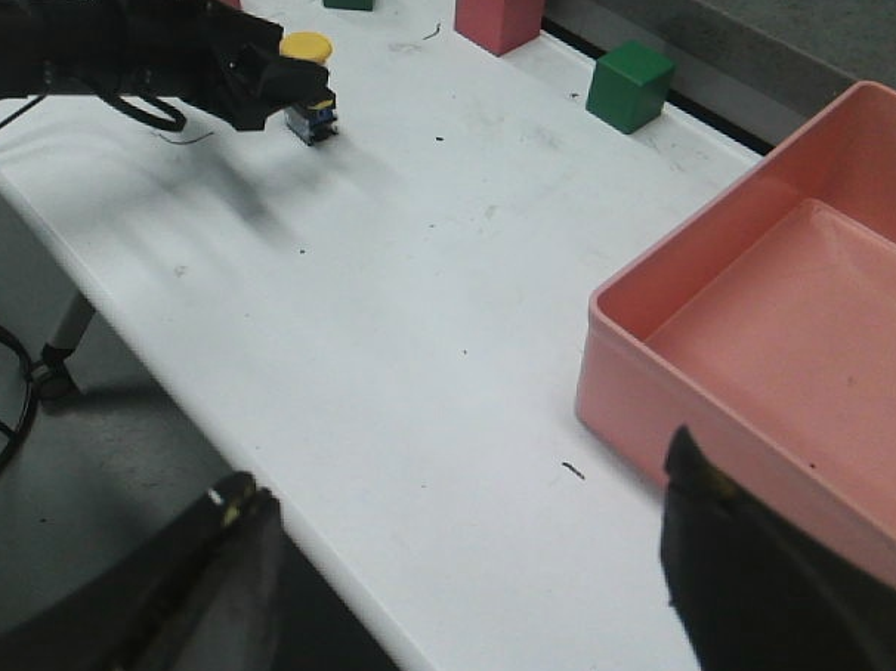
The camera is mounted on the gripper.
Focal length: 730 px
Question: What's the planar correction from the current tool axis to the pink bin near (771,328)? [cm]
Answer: Go 20.8cm to the right and 10.7cm down.

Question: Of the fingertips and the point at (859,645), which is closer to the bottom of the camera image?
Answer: The point at (859,645) is nearer the bottom of the camera image than the fingertips.

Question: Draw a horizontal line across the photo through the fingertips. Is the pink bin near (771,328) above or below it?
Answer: In the photo, the pink bin near (771,328) is above the fingertips.

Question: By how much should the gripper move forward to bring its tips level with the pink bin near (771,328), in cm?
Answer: Estimated 36.2cm.

